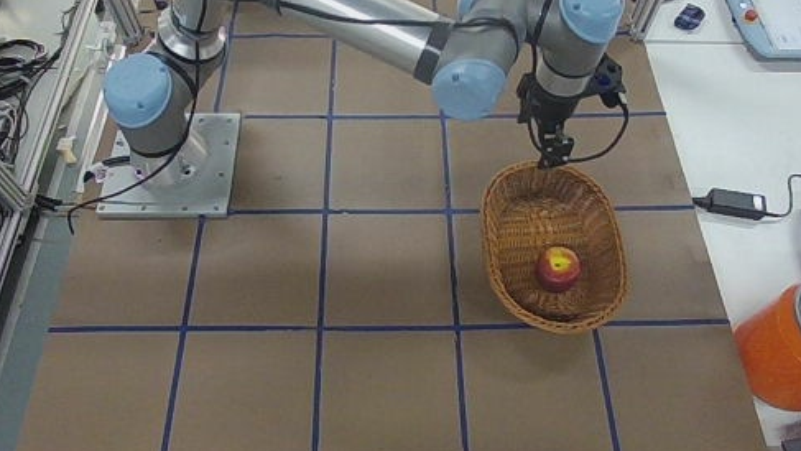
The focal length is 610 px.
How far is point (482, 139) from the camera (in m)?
1.27
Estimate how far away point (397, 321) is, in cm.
107.0
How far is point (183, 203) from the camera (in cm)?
118.1
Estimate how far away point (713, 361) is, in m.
1.03
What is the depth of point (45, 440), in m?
0.97
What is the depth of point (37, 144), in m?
2.12
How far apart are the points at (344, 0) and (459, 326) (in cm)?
59.3
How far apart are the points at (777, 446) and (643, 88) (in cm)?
75.9
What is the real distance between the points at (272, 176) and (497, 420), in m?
0.64
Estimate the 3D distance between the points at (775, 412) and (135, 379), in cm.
110.4
